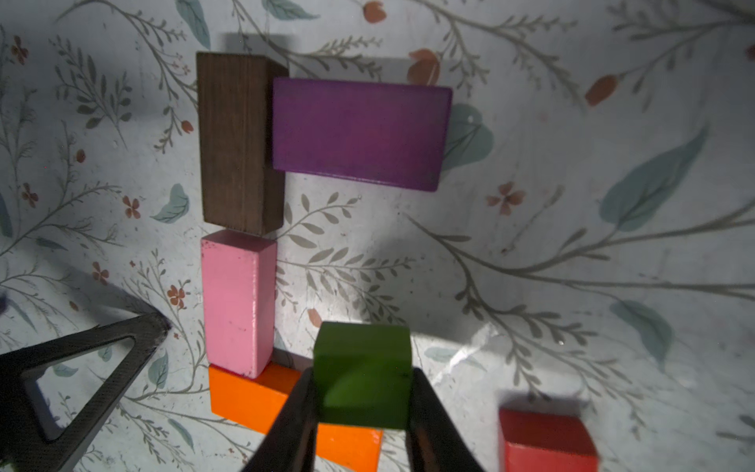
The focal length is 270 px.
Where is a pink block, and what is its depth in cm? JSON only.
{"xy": [240, 256], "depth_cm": 11.0}
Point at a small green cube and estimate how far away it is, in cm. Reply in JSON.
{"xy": [363, 354], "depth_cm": 7.8}
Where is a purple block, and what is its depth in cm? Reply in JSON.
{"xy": [350, 130], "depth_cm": 8.6}
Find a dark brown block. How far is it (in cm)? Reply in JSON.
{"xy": [242, 184], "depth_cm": 10.2}
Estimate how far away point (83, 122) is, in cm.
13.5
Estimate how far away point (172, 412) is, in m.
0.173
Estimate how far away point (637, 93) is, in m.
0.076
